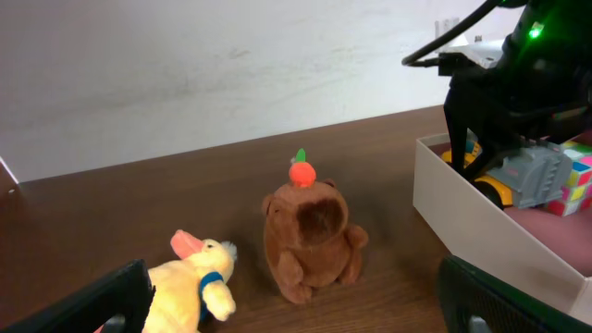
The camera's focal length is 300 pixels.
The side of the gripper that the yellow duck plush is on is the left.
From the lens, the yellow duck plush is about 26.1cm away.
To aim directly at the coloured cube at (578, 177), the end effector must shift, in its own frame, down.
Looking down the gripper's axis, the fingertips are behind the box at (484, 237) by 12.5cm.
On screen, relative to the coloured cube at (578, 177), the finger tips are lower.
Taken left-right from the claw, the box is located 15.6cm right.
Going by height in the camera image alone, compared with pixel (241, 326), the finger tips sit higher.
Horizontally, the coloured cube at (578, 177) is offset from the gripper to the right.
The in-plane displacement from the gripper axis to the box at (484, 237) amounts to 15.6cm right and 8.8cm down.
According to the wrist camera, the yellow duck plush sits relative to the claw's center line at 13.0cm down.
